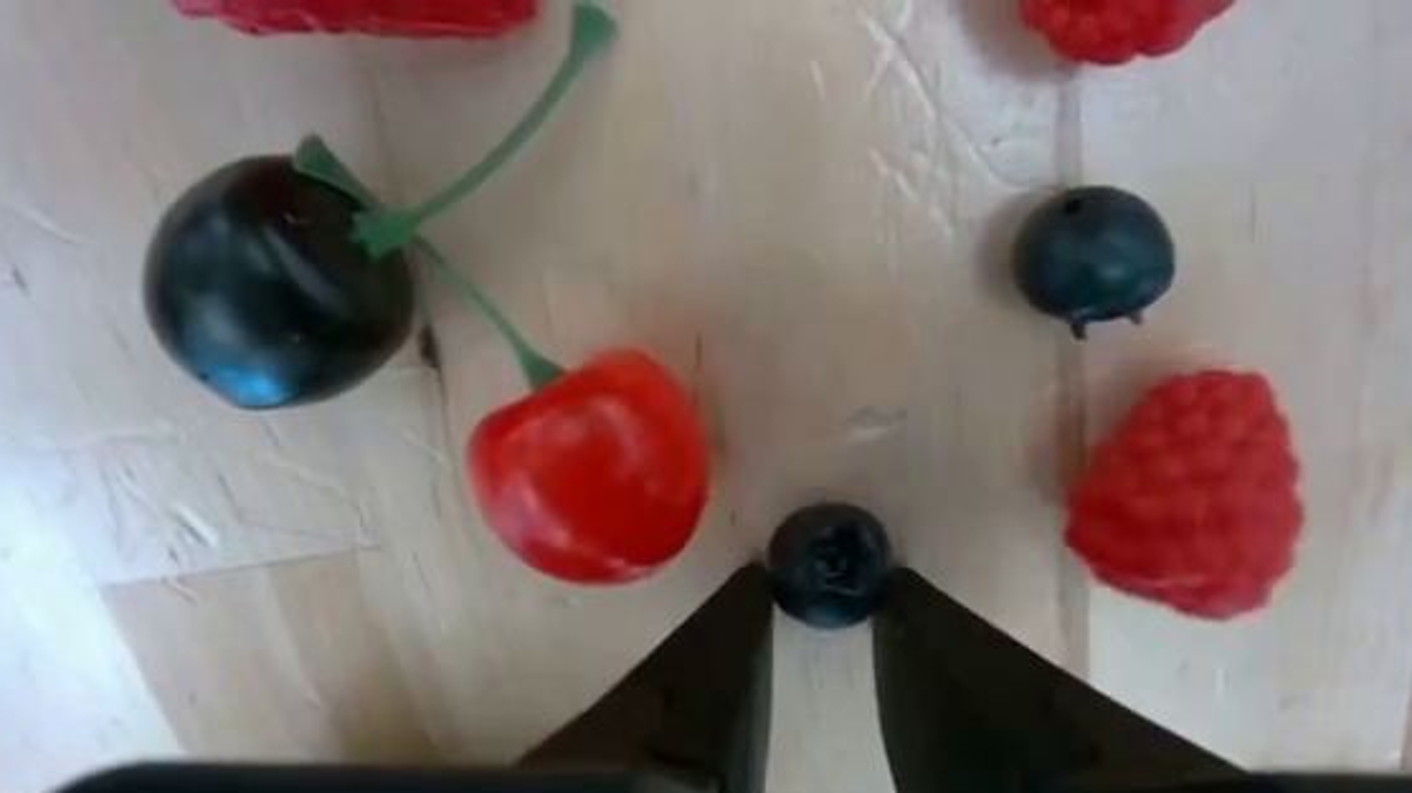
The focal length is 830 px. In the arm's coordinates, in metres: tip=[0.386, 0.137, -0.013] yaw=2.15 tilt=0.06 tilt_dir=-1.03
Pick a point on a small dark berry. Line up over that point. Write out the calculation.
Small dark berry: pixel (832, 558)
Going straight down, the gripper lands at: (827, 601)
Gap right in the image ≈ 0.000 m
Gap up in the image ≈ 0.011 m
Image right, in the arm's axes = (cos(yaw), sin(yaw)) = (cos(2.15), sin(2.15)) = (-0.547, 0.837)
Image up, in the arm's axes = (-sin(yaw), cos(yaw)) = (-0.837, -0.547)
Move = gap right × image right + gap up × image up = 0.000 × (-0.547, 0.837) + 0.011 × (-0.837, -0.547) = (-0.009, -0.006) m
Goal = tip + move = (0.386, 0.137) + (-0.009, -0.006) = (0.377, 0.131) m
Distance to move = √((-0.009)² + (-0.006)²) = 0.011 m
Lined up already (within 0.02 m)? 0.011 < 0.02, so yes
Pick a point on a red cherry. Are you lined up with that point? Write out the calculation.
Red cherry: pixel (589, 467)
Going straight down, the gripper lands at: (827, 601)
Gap right in the image ≈ -0.024 m
Gap up in the image ≈ 0.028 m
Image right, in the arm's axes = (cos(yaw), sin(yaw)) = (cos(2.15), sin(2.15)) = (-0.547, 0.837)
Image up, in the arm's axes = (-sin(yaw), cos(yaw)) = (-0.837, -0.547)
Move = gap right × image right + gap up × image up = -0.024 × (-0.547, 0.837) + 0.028 × (-0.837, -0.547) = (-0.010, -0.035) m
Goal = tip + move = (0.386, 0.137) + (-0.010, -0.035) = (0.376, 0.102) m
Distance to move = √((-0.010)² + (-0.035)²) = 0.036 m
Lined up (within 0.02 m)? 0.036 ≥ 0.02, so no
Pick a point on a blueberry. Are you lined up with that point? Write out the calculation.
Blueberry: pixel (1098, 259)
Going straight down, the gripper lands at: (827, 601)
Gap right in the image ≈ 0.025 m
Gap up in the image ≈ 0.046 m
Image right, in the arm's axes = (cos(yaw), sin(yaw)) = (cos(2.15), sin(2.15)) = (-0.547, 0.837)
Image up, in the arm's axes = (-sin(yaw), cos(yaw)) = (-0.837, -0.547)
Move = gap right × image right + gap up × image up = 0.025 × (-0.547, 0.837) + 0.046 × (-0.837, -0.547) = (-0.052, -0.004) m
Goal = tip + move = (0.386, 0.137) + (-0.052, -0.004) = (0.334, 0.133) m
Distance to move = √((-0.052)² + (-0.004)²) = 0.052 m
Lined up (within 0.02 m)? 0.052 ≥ 0.02, so no
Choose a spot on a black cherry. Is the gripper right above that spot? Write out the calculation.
Black cherry: pixel (277, 282)
Going straight down, the gripper lands at: (827, 601)
Gap right in the image ≈ -0.051 m
Gap up in the image ≈ 0.044 m
Image right, in the arm's axes = (cos(yaw), sin(yaw)) = (cos(2.15), sin(2.15)) = (-0.547, 0.837)
Image up, in the arm's axes = (-sin(yaw), cos(yaw)) = (-0.837, -0.547)
Move = gap right × image right + gap up × image up = -0.051 × (-0.547, 0.837) + 0.044 × (-0.837, -0.547) = (-0.009, -0.067) m
Goal = tip + move = (0.386, 0.137) + (-0.009, -0.067) = (0.377, 0.070) m
Distance to move = √((-0.009)² + (-0.067)²) = 0.068 m
Lined up (within 0.02 m)? 0.068 ≥ 0.02, so no
